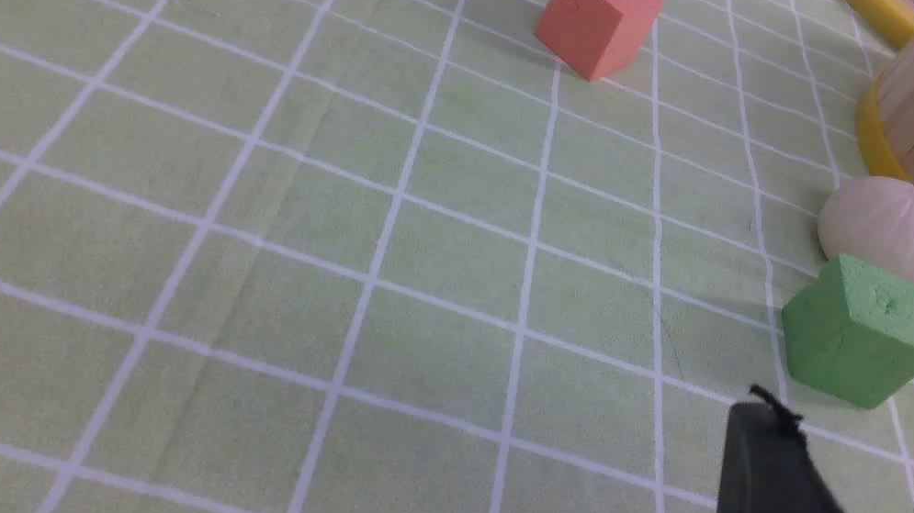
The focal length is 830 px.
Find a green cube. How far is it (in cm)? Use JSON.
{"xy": [859, 336], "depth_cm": 27.1}
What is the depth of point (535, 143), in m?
0.315
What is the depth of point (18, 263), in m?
0.198
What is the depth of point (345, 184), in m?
0.260
